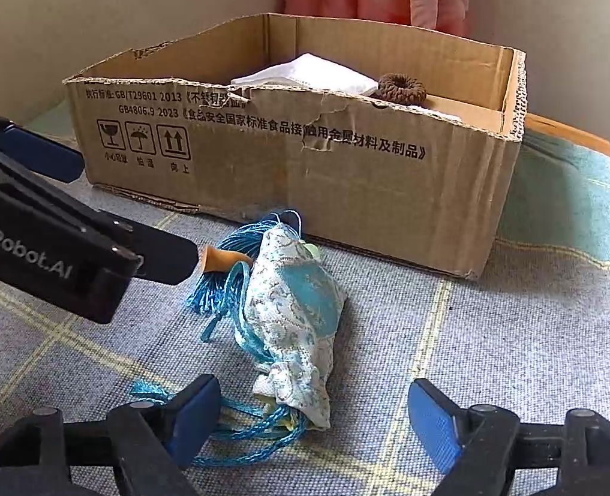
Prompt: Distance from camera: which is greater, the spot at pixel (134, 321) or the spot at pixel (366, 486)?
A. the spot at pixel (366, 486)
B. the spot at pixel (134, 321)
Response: B.

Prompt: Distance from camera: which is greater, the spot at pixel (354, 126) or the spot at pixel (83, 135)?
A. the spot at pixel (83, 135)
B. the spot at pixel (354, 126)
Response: A.

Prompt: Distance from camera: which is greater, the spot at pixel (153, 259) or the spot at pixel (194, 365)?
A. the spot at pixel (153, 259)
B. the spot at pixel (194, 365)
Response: B.

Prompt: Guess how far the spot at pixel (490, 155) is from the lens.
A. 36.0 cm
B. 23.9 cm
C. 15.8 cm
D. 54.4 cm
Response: C.

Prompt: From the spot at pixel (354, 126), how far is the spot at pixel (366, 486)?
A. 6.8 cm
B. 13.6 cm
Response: B.

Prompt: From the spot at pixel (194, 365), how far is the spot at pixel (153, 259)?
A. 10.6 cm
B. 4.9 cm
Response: B.

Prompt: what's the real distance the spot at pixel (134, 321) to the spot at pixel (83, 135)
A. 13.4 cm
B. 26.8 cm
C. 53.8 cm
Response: A.

